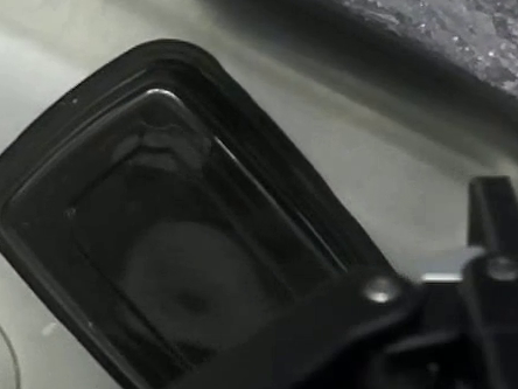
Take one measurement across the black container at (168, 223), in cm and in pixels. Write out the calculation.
Actual span ≈ 15.2 cm
Edge pixels: (59, 317), (283, 133)
Apparent span = √((283 - 59)² + (317 - 133)²) = 290 px
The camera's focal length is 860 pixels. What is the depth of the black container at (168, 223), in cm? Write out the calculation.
Depth = focal length · actual span / apparent span = 860 · 15.2 / 290 = 45.1 cm
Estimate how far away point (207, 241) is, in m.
0.452
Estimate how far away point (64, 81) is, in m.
0.466
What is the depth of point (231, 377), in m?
0.101
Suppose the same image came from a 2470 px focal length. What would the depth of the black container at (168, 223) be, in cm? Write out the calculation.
Depth = focal length · actual span / apparent span = 2470 · 15.2 / 290 = 129.5 cm
